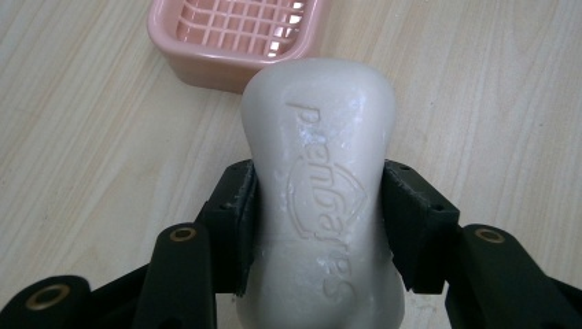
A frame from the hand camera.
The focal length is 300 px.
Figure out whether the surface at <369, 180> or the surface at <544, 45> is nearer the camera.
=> the surface at <369, 180>
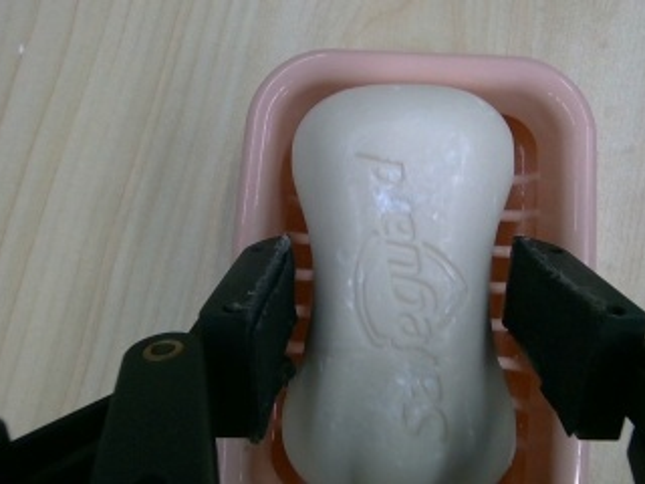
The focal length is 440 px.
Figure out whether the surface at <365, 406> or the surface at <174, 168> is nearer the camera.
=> the surface at <365, 406>
